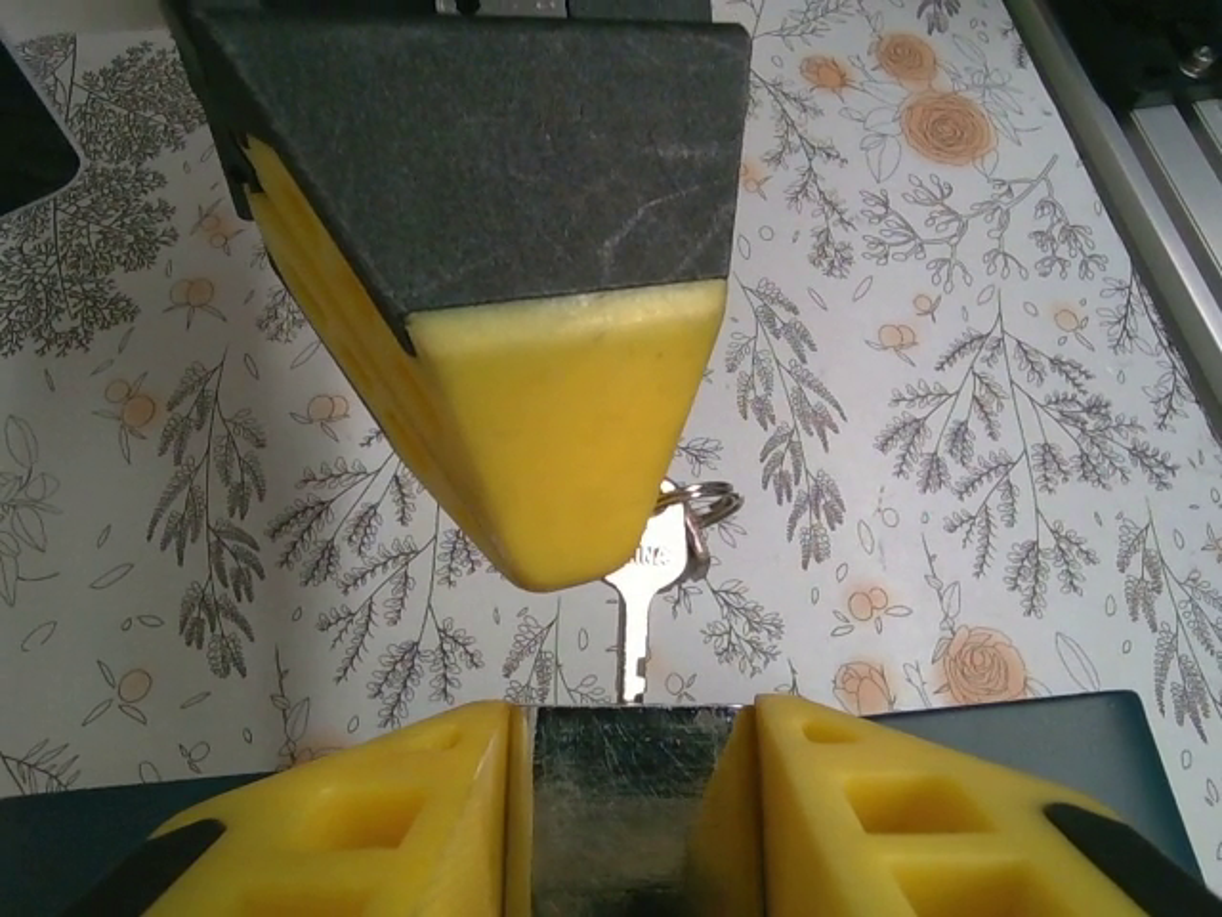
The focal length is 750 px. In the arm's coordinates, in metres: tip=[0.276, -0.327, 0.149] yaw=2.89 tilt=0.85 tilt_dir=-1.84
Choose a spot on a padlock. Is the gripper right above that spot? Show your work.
Padlock: pixel (621, 812)
Going straight down, the gripper lands at: (631, 732)
Error right in the image ≈ -0.002 m
Error up in the image ≈ -0.009 m
Image right, in the arm's axes = (cos(yaw), sin(yaw)) = (cos(2.89), sin(2.89)) = (-0.969, 0.249)
Image up, in the arm's axes = (-sin(yaw), cos(yaw)) = (-0.249, -0.969)
Move = error right × image right + error up × image up = -0.002 × (-0.969, 0.249) + (-0.009) × (-0.249, -0.969) = (0.004, 0.008) m
New position = tip + move = (0.276, -0.327) + (0.004, 0.008) = (0.280, -0.319) m
Distance to move = √(0.004² + 0.008²) = 0.009 m
Lined up (within 0.02 m)? 0.009 < 0.02, so yes
